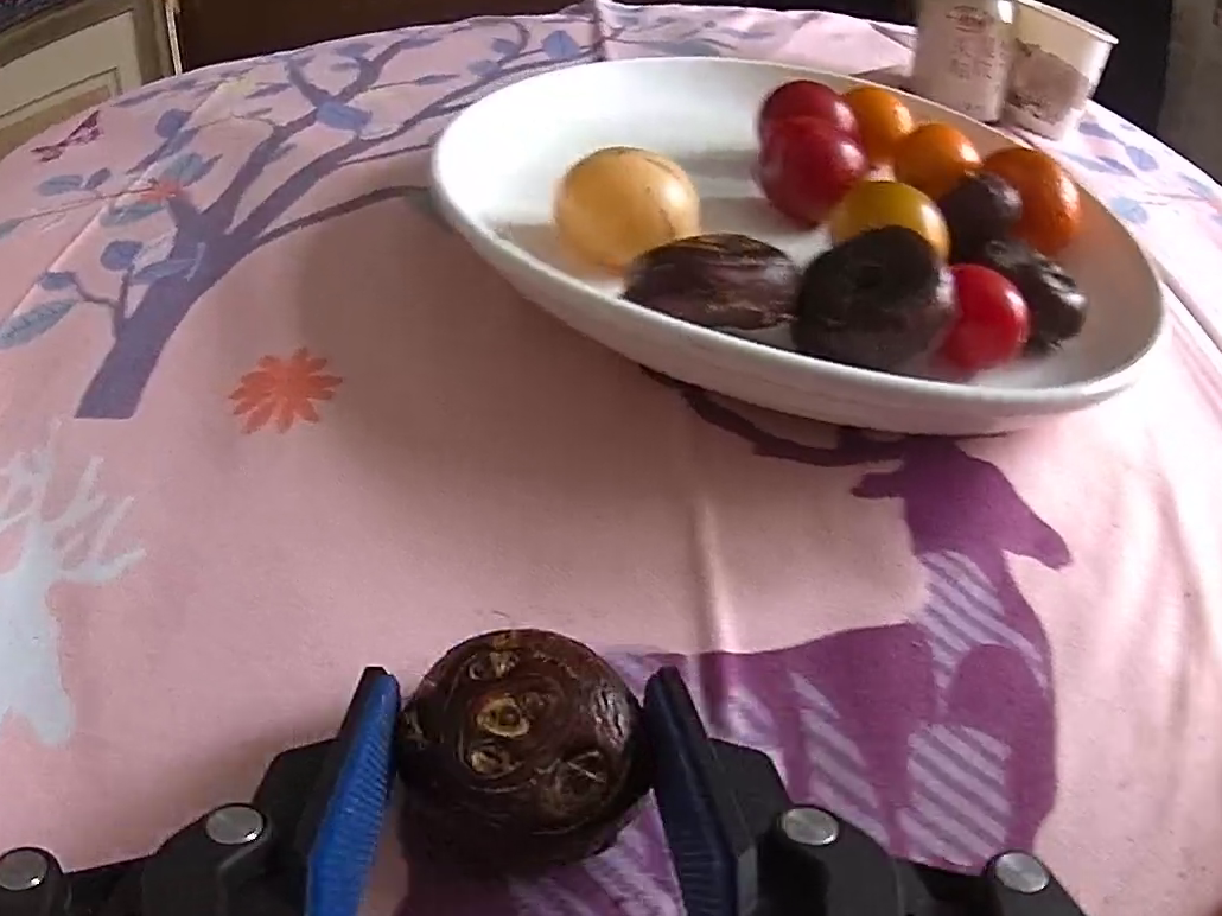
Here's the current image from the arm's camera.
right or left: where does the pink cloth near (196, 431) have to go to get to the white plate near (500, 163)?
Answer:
right
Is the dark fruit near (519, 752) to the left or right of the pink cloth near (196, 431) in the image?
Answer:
right
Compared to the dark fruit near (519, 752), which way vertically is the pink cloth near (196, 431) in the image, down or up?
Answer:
up
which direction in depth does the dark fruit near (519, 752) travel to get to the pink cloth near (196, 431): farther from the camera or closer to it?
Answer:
farther
